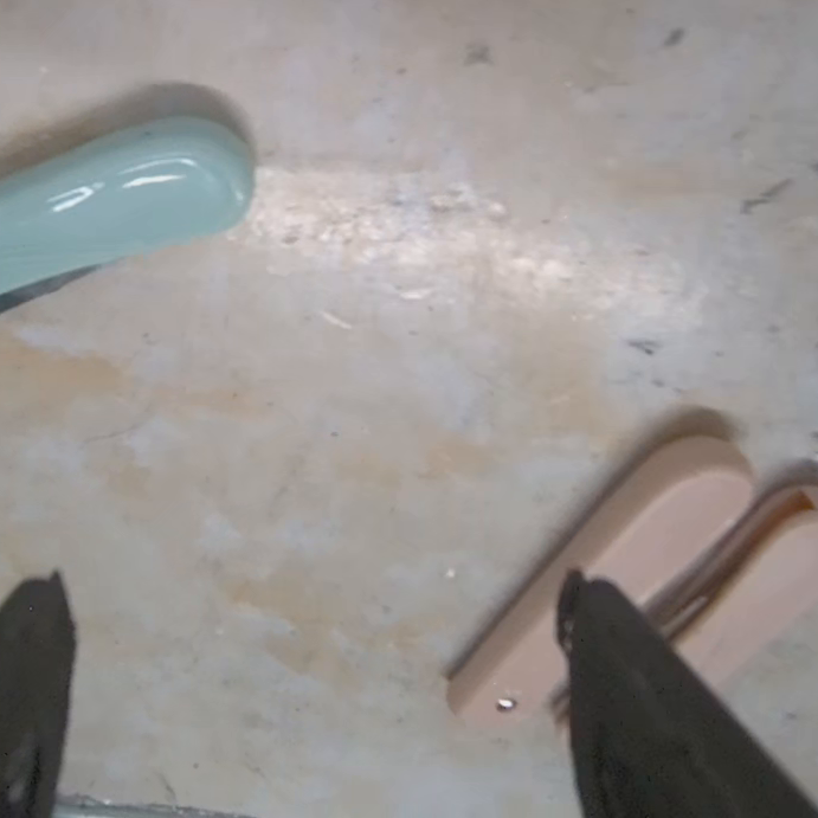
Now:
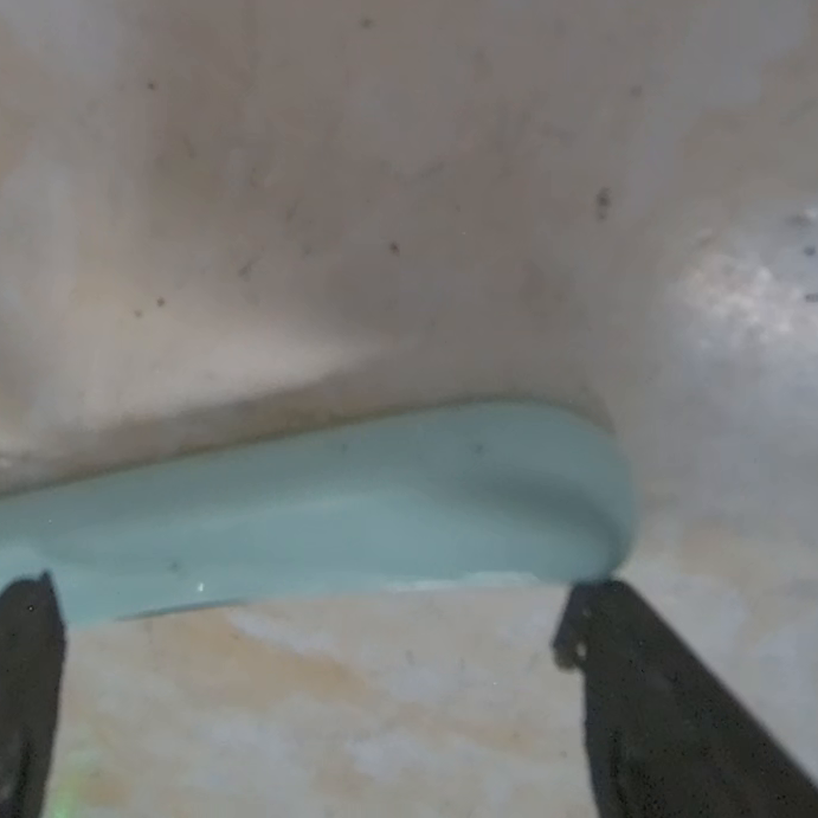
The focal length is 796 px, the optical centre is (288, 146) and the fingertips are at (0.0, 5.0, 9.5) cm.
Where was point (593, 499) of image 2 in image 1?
[224, 160]
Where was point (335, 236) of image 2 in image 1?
out of view
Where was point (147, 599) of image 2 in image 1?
out of view
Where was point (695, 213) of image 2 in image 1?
out of view
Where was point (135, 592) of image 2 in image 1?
out of view
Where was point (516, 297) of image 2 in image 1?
[138, 19]
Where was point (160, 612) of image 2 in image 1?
out of view
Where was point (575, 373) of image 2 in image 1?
[188, 69]
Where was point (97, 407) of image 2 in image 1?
out of view
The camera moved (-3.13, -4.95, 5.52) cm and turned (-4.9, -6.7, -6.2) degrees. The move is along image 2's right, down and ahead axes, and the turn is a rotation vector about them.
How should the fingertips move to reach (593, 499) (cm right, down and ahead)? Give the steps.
Match in image 1: (224, 160)
Lens distortion: small
Without the rotation = (224, 160) rotated by (4.9, 6.7, 6.2) degrees = (320, 90)
Disparity in y = 90 - 499 = -409 px
Pixels from centre = 90 - 146 = -56 px
Depth = (focal length * move down - pixels from centre * move ahead) / disparity = (796 * (-4.95) - (-56) * 5.52) / (-409) = (-3940.2 - (-309.12)) / (-409) = -3631.08 / (-409) = 8.9 cm
Right of the camera: about 3.4 cm
Down from the camera: about 3.7 cm
From the fingertips = (right, down, depth) - fingertips = (3.4, 3.7, 8.9) - (0.0, 5.0, 9.5) = (3.4, -1.3, -0.6) cm
Between the fingers? maybe
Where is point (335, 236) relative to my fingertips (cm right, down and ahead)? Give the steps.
Match in image 1: out of view, so can't triangulate
Estimated depth: about 8.4 cm
Right of the camera = (x - centre x) * depth / focal length = (335 - 288) * 8.4 / 796 = 0.5 cm
Down from the camera = (y - centre y) * depth / focal length = (236 - 146) * 8.4 / 796 = 0.9 cm
From the fingertips = (right, down, depth) - fingertips = (0.5, 0.9, 8.4) - (0.0, 5.0, 9.5) = (0.5, -4.1, -1.1) cm
Between the fingers? no
